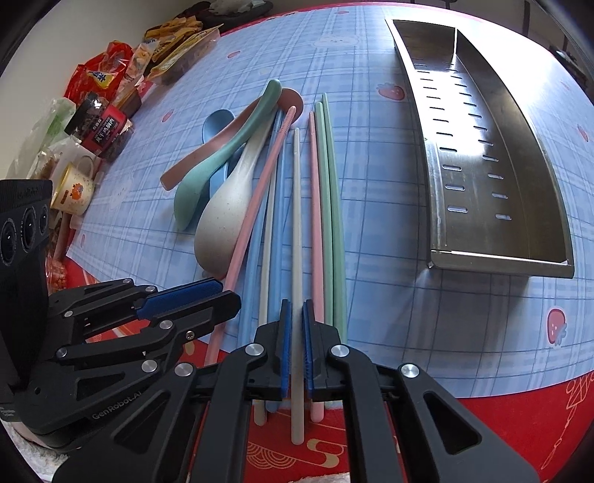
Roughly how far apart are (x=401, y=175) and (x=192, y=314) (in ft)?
0.497

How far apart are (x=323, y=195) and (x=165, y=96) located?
420 mm

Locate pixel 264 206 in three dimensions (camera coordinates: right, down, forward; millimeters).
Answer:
(-21, -28, 155)

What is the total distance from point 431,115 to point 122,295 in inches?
10.11

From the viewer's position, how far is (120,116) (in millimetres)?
284

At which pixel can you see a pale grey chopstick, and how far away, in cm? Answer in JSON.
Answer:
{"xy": [296, 242], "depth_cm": 14.3}

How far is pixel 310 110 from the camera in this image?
17.7cm

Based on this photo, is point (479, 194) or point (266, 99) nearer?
point (479, 194)

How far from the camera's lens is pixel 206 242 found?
0.144 m

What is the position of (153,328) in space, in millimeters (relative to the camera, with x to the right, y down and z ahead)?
(-66, 38, 87)

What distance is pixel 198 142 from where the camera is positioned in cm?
21.7

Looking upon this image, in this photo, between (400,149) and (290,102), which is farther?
(290,102)

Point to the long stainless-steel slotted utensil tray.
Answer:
[494,149]

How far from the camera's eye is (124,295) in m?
0.110

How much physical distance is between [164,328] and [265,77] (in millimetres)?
277

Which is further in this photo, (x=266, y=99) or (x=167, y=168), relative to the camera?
(x=167, y=168)

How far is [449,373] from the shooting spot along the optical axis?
0.093 meters

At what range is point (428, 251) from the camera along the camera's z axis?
11.8 cm

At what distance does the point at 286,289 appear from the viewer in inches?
5.46
